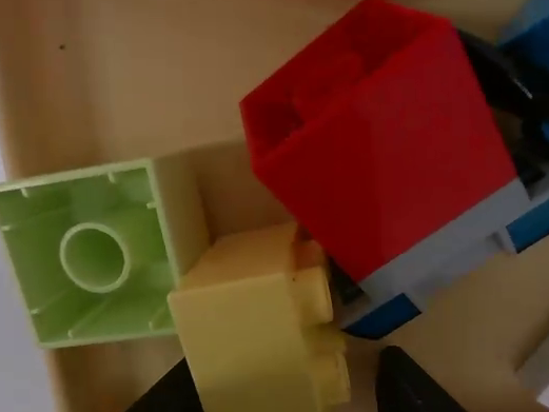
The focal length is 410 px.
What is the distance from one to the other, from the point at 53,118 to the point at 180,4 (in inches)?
1.50

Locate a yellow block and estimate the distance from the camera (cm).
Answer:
[251,357], 6.6 cm

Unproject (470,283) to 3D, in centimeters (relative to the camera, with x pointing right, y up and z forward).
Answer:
(4.5, -1.8, 9.2)

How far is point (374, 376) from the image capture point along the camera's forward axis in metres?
0.099

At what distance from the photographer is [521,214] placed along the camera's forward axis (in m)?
0.068

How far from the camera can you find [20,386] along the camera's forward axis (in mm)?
114

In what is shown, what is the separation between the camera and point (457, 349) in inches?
3.75

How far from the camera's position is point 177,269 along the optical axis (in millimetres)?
73

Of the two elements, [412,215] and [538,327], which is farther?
[538,327]

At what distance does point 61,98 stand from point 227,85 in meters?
0.038

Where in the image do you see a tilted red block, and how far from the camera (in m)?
[399,145], 0.059 m

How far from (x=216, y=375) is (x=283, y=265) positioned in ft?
0.072

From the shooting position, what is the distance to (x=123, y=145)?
9.5cm

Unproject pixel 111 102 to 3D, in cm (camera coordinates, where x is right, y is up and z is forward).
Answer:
(-3.6, 2.3, 9.3)

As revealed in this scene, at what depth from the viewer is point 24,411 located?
0.115 meters

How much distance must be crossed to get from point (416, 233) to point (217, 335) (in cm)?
3.6

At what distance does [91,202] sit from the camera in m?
0.087

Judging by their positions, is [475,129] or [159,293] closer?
[475,129]

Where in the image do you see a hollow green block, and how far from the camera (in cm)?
[95,258], 8.3 cm
